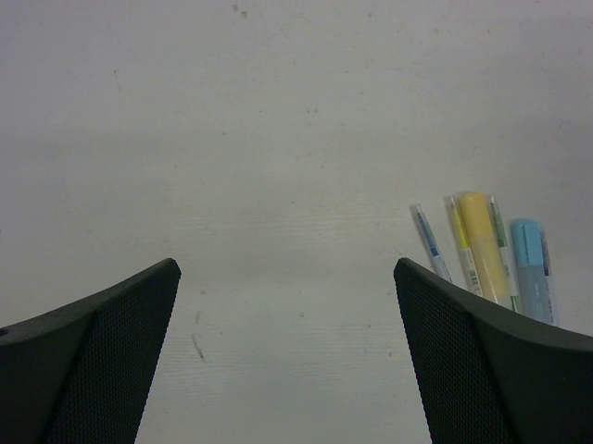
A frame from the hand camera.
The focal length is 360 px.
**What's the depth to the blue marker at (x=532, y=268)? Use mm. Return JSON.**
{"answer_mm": 348}

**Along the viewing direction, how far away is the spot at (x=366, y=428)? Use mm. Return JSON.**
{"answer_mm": 325}

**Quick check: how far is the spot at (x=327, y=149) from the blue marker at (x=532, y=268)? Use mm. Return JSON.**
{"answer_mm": 231}

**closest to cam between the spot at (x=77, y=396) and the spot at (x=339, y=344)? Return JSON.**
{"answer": "spot at (x=77, y=396)"}

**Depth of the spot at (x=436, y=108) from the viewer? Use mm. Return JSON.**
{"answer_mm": 373}

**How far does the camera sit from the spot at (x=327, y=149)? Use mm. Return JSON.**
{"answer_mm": 357}

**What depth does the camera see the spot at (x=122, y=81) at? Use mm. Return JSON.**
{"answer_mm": 350}

